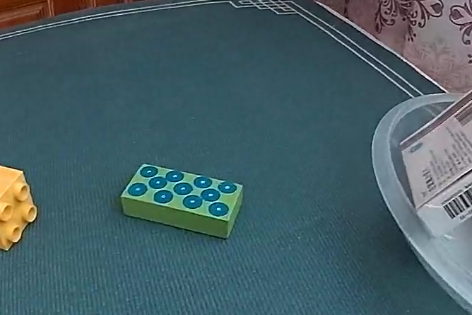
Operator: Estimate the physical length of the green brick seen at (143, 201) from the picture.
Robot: 6.2 centimetres.
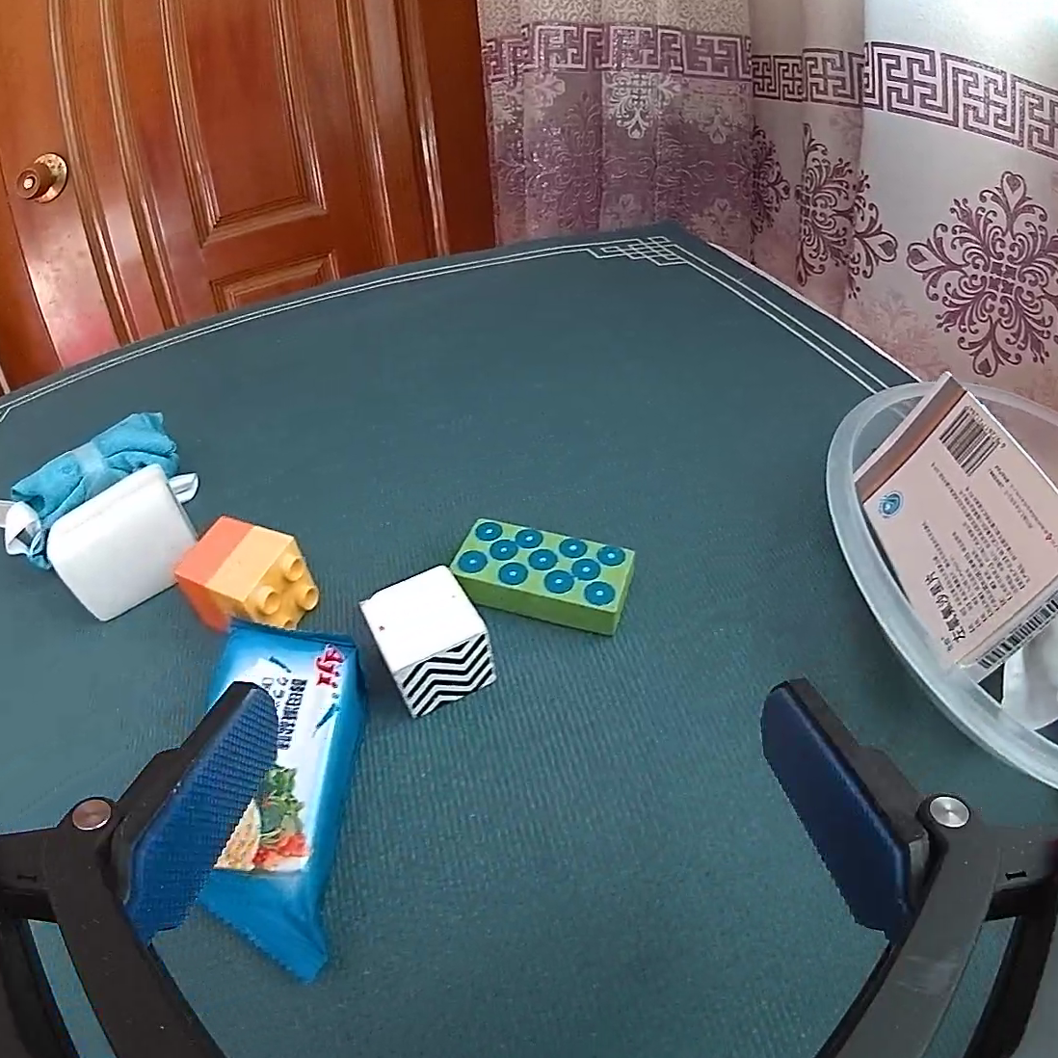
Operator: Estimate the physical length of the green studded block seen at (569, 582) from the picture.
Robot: 6.0 centimetres.
